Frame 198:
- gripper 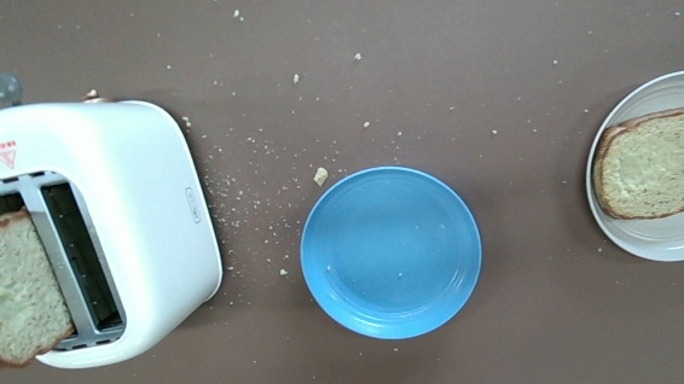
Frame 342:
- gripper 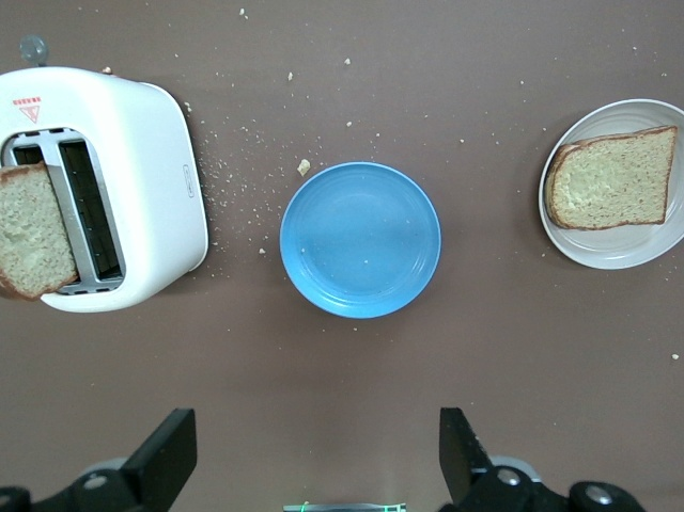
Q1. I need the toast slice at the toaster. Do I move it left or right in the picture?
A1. Left.

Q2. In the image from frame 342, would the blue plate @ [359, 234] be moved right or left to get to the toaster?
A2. Left.

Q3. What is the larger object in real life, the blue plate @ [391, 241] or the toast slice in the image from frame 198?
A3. The blue plate.

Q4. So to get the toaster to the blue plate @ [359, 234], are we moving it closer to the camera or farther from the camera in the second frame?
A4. Farther.

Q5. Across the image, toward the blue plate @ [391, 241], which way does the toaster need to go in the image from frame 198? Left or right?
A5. Right.

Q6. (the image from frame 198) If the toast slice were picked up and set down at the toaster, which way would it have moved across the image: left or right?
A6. Left.

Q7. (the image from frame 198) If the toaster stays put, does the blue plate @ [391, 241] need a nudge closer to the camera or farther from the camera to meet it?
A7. Closer.

